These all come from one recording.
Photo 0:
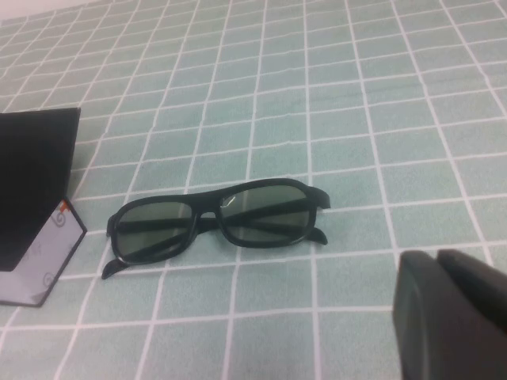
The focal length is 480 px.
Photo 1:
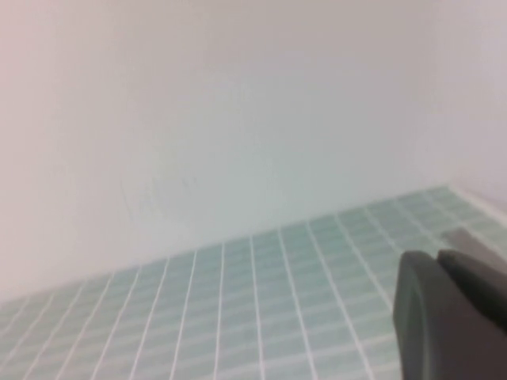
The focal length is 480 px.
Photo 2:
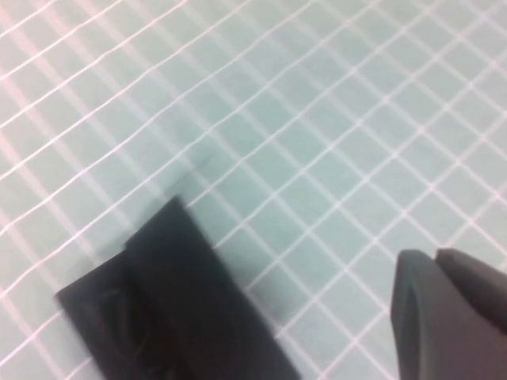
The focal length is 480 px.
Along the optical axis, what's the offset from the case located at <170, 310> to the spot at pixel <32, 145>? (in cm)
6.9 cm behind.
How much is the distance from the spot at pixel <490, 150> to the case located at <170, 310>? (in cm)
Close to 34.2 cm.
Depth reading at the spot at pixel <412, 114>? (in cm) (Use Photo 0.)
I'd say 38.4 cm.
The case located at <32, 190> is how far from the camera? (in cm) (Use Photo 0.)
It's about 33.5 cm away.
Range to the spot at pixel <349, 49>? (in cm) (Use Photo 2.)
51.6 cm or so.
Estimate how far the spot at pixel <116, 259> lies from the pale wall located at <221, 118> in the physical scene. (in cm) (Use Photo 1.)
Approximately 30.1 cm.
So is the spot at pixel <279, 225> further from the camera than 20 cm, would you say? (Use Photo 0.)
yep
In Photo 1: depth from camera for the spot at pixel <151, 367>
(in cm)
That's 52.7 cm.
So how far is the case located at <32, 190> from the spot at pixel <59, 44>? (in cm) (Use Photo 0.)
It's about 38.2 cm.
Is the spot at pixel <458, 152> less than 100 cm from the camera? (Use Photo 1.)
yep
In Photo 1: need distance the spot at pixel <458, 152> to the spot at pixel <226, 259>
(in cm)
Around 39.0 cm.
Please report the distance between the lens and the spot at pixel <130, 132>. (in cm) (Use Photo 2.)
Somewhere near 47.9 cm.
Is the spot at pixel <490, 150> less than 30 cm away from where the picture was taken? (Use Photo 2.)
nope
